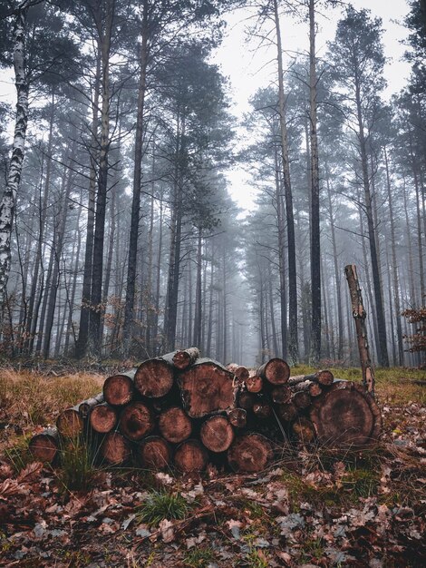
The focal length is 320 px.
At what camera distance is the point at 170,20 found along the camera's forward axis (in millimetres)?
12156

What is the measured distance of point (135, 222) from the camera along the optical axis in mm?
12078

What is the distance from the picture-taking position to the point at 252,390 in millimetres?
3650

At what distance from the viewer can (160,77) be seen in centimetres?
1397

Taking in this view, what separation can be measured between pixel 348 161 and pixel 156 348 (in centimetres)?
1837

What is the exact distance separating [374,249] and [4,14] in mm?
16768

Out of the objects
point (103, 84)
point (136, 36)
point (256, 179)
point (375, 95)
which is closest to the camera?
point (103, 84)

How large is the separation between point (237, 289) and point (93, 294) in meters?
46.3

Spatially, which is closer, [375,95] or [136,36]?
[136,36]

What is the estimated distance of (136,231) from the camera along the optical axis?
39.6 ft

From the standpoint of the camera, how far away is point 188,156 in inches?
599

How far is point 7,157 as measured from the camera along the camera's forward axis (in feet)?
65.2

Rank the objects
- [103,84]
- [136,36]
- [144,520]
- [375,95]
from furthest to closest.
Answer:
[375,95] → [136,36] → [103,84] → [144,520]

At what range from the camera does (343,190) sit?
82.6 feet

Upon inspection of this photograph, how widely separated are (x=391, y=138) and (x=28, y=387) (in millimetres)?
23190

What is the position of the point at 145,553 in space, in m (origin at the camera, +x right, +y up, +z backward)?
(-0.49, -1.95, -2.30)

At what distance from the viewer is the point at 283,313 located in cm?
2012

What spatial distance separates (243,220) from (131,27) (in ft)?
67.8

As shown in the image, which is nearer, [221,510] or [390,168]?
[221,510]

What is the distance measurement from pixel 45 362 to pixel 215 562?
9468mm

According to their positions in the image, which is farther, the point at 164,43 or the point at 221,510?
the point at 164,43

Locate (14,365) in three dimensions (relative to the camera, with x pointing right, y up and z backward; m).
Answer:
(-4.85, -1.98, -7.73)

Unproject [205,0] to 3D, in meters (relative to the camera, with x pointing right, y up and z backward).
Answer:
(-0.29, 10.61, -11.89)
